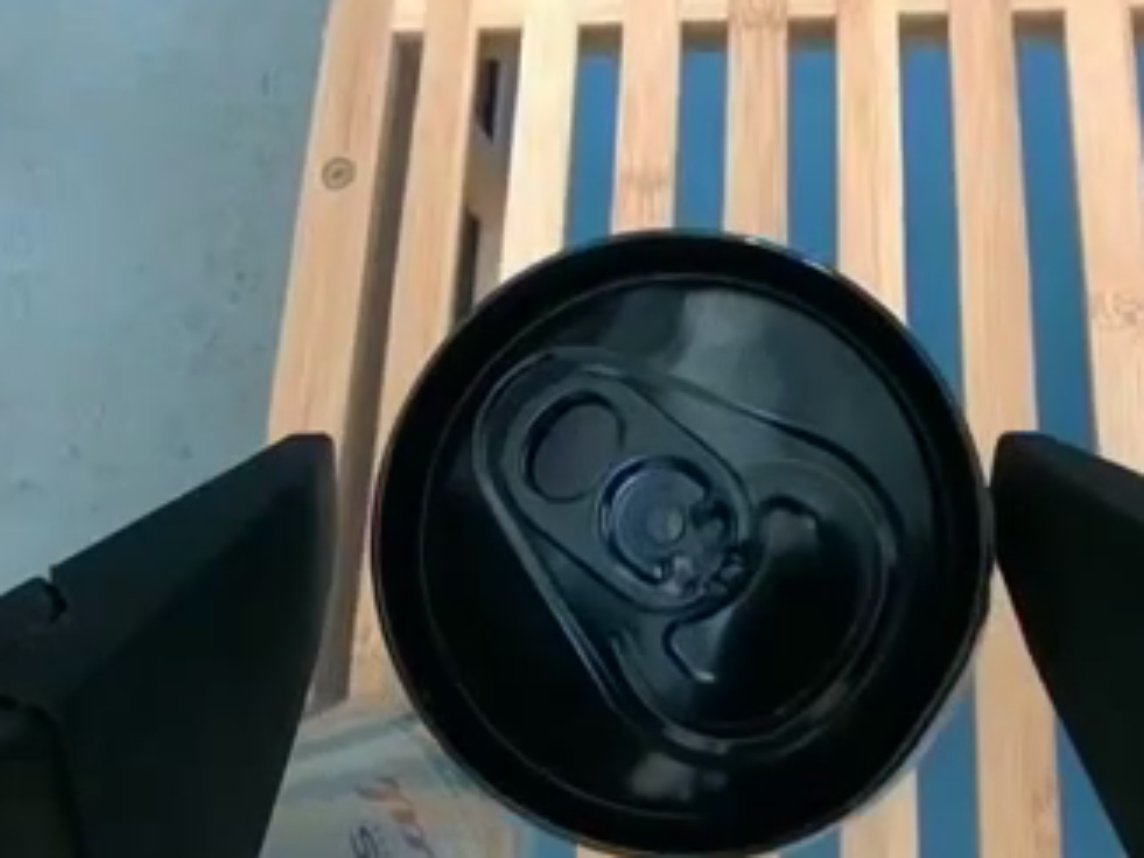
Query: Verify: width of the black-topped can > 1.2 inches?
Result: yes
